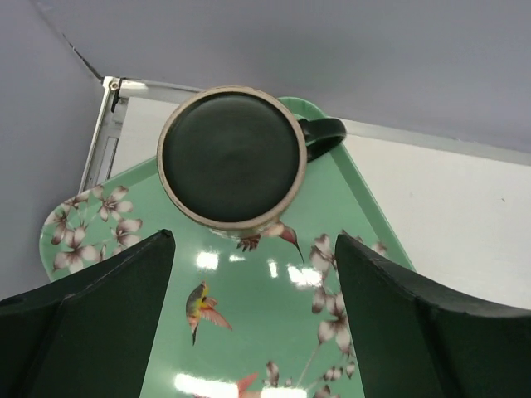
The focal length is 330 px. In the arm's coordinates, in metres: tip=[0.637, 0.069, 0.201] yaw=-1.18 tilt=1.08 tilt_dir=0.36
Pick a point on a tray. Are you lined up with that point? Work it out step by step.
Tray: pixel (271, 332)
Spot straight below the gripper: (251, 254)
Gap right in the picture ≈ 0.021 m
Gap up in the picture ≈ -0.073 m
Picture right, in the arm's axes = (cos(yaw), sin(yaw)) = (cos(-1.18), sin(-1.18)) = (0.381, -0.925)
Picture up, in the arm's axes = (-sin(yaw), cos(yaw)) = (0.925, 0.381)
Move = gap right × picture right + gap up × picture up = 0.021 × (0.381, -0.925) + (-0.073) × (0.925, 0.381) = (-0.060, -0.047) m
Target = tip + move = (0.637, 0.069) + (-0.060, -0.047) = (0.577, 0.022) m
Length of the move = √((-0.060)² + (-0.047)²) = 0.076 m
Lined up (within 0.02 m)? 0.076 ≥ 0.02, so no
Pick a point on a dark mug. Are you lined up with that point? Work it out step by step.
Dark mug: pixel (235, 151)
Spot straight below the gripper: (251, 254)
Gap right in the picture ≈ -0.012 m
Gap up in the picture ≈ 0.065 m
Picture right, in the arm's axes = (cos(yaw), sin(yaw)) = (cos(-1.18), sin(-1.18)) = (0.381, -0.925)
Picture up, in the arm's axes = (-sin(yaw), cos(yaw)) = (0.925, 0.381)
Move = gap right × picture right + gap up × picture up = -0.012 × (0.381, -0.925) + 0.065 × (0.925, 0.381) = (0.056, 0.036) m
Target = tip + move = (0.637, 0.069) + (0.056, 0.036) = (0.693, 0.105) m
Length of the move = √(0.056² + 0.036²) = 0.067 m
Lined up (within 0.02 m)? 0.067 ≥ 0.02, so no
